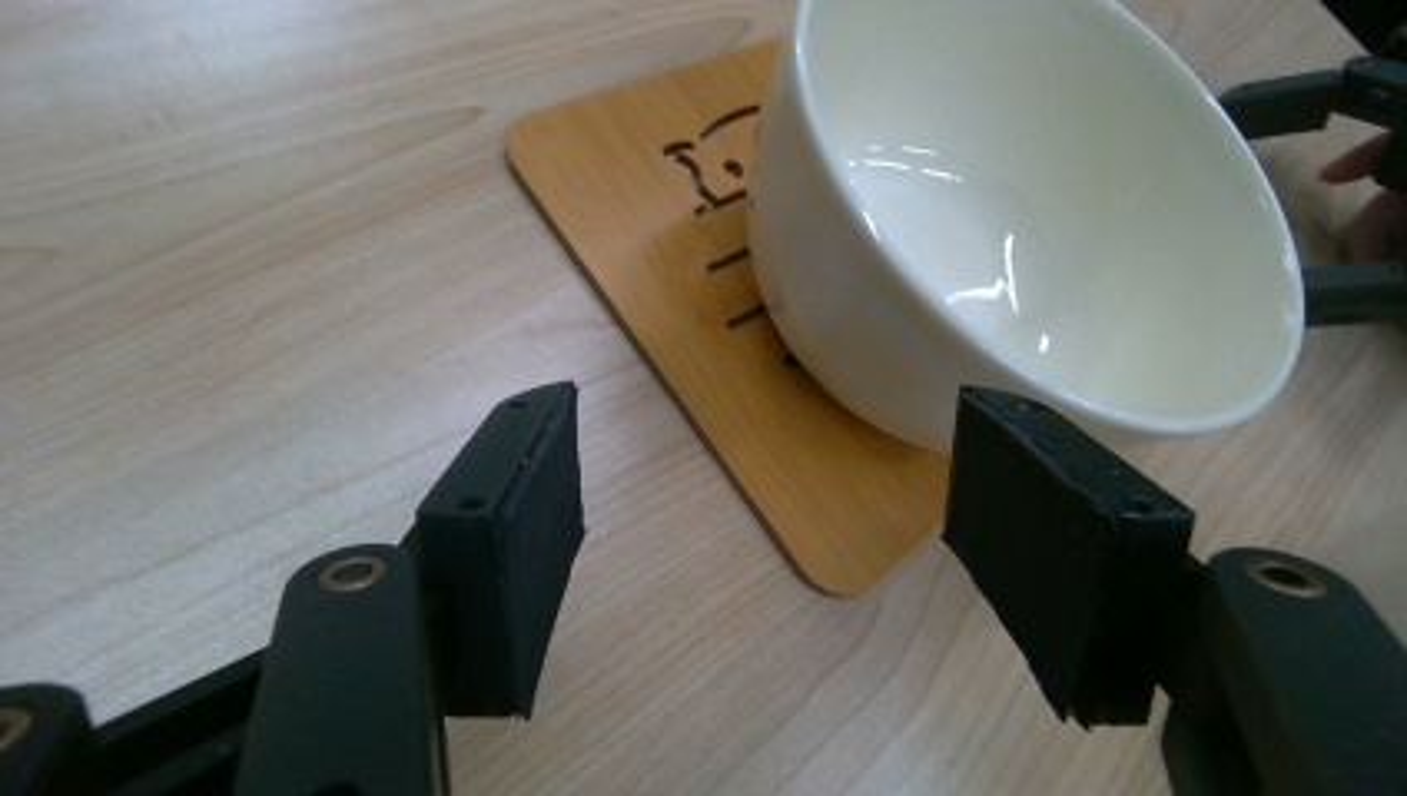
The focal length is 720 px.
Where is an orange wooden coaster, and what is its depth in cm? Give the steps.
Pixel: (632, 157)
Edges: (635, 83), (843, 593)
Span in pixels = √((843 − 635)² + (593 − 83)²) = 551 px
Real span ≈ 14.3 cm
Depth = focal length × real span / span in pixels = 720 × 14.3 / 551 = 18.7 cm
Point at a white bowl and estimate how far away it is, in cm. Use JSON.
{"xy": [1017, 233], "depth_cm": 19.7}
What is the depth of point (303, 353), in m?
0.141
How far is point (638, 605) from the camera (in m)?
0.146
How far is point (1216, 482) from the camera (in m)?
0.223
